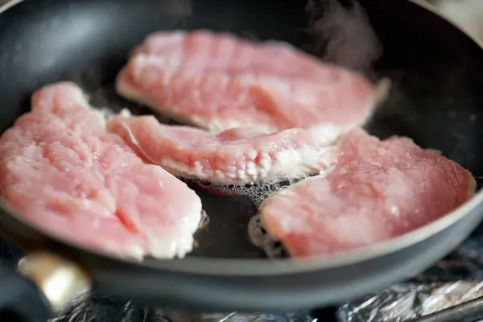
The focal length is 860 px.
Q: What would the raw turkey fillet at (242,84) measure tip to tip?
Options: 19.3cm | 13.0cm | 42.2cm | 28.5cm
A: 13.0cm
